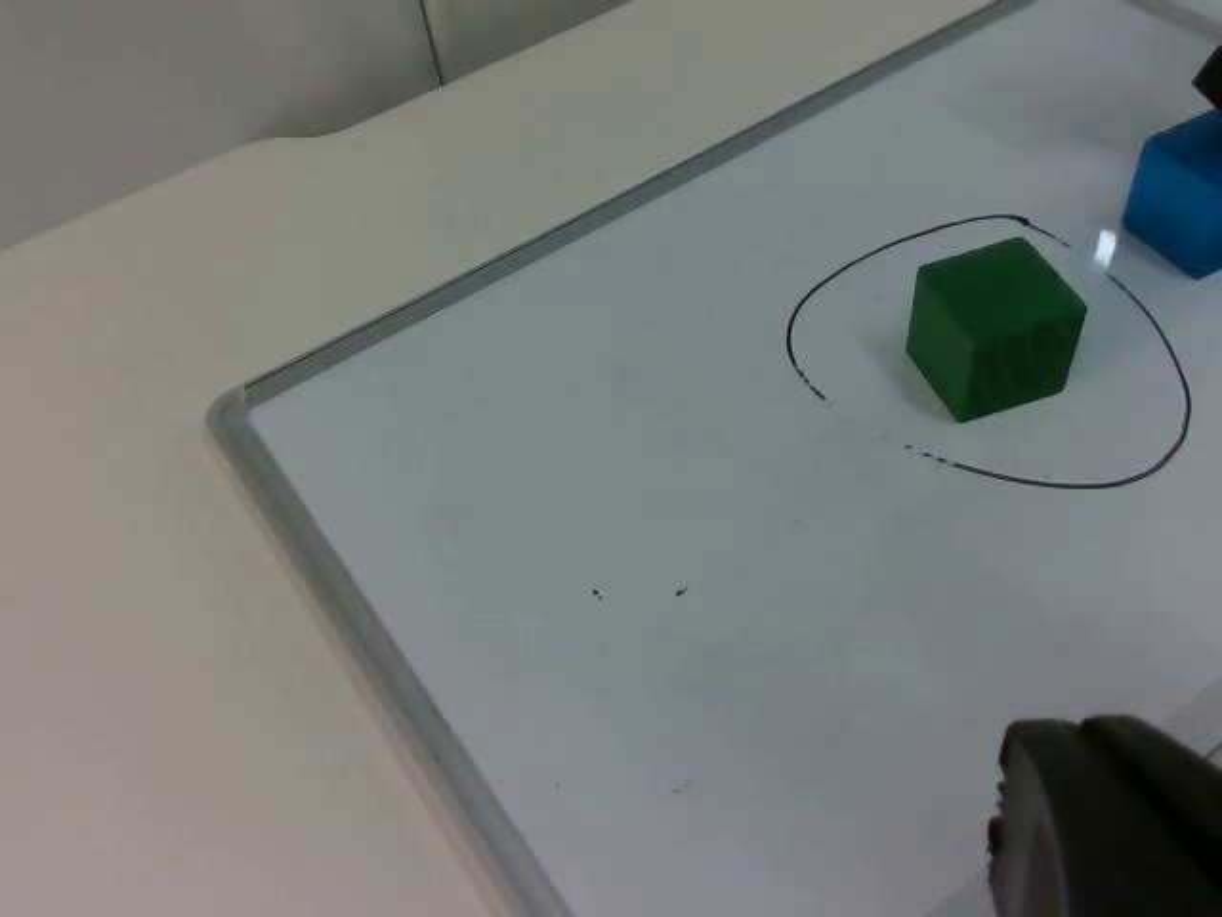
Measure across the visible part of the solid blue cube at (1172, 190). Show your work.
True span: about 5.9 cm
Edge pixels: (1172, 128), (1172, 260)
Apparent span = 260 - 128 = 132 px
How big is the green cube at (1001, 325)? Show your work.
True span: about 7.2 cm
Edge pixels: (910, 353), (1081, 301)
Apparent span = sqrt((1081 - 910)^2 + (353 - 301)^2) = 179 px
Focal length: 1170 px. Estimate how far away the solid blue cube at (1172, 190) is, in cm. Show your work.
Depth = focal length * true span / apparent span = 1170 * 5.9 / 132 = 52.3 cm
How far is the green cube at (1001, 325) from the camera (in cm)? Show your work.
Depth = focal length * true span / apparent span = 1170 * 7.2 / 179 = 47.1 cm
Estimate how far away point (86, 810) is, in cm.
42.5
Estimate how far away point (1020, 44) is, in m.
0.682
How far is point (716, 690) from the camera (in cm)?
42.9
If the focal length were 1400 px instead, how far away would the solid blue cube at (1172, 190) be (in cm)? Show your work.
Depth = focal length * true span / apparent span = 1400 * 5.9 / 132 = 62.6 cm
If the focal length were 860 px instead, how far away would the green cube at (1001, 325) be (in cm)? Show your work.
Depth = focal length * true span / apparent span = 860 * 7.2 / 179 = 34.6 cm
